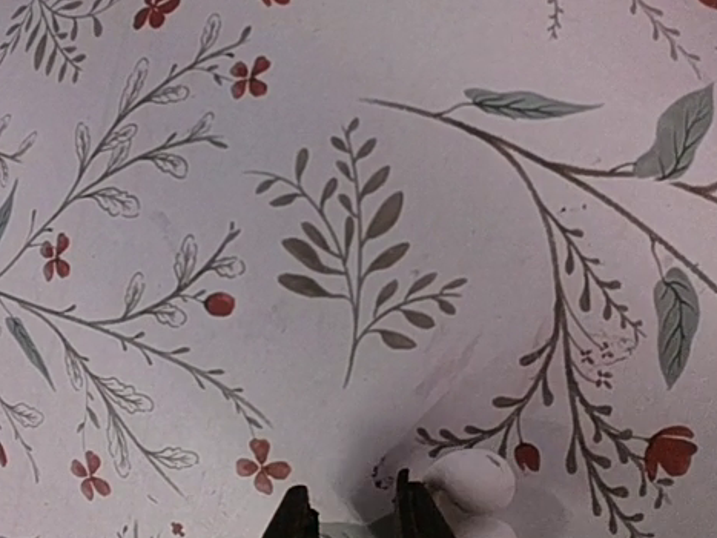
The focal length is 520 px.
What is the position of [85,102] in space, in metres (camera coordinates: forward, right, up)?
(0.137, -0.082, 0.049)

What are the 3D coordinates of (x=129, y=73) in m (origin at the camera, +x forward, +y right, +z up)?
(0.133, -0.066, 0.055)

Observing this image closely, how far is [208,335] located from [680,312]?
10.4cm

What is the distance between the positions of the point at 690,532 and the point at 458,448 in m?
0.056

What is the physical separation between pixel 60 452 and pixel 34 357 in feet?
0.095

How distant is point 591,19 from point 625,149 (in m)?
0.032

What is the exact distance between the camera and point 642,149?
9.7 centimetres

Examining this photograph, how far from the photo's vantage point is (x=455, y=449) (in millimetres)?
102

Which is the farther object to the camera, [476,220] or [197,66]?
[197,66]

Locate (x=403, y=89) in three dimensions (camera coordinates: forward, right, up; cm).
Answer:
(11.2, 1.0, 4.0)

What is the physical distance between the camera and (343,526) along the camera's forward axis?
10.6 cm

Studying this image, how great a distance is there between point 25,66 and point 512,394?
0.181m

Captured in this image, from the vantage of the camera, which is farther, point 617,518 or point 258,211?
point 258,211

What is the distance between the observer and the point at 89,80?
0.137 m

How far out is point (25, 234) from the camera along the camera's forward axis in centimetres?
13.8

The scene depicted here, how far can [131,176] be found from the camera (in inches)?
5.07

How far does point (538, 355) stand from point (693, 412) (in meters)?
0.036

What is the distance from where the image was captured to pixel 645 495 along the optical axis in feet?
0.298

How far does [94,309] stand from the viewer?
0.419ft

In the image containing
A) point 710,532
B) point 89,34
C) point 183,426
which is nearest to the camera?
point 710,532

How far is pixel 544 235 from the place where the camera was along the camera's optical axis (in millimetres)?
101

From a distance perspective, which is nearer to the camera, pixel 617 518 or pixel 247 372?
pixel 617 518

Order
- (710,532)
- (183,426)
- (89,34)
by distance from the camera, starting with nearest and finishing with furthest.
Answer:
1. (710,532)
2. (183,426)
3. (89,34)
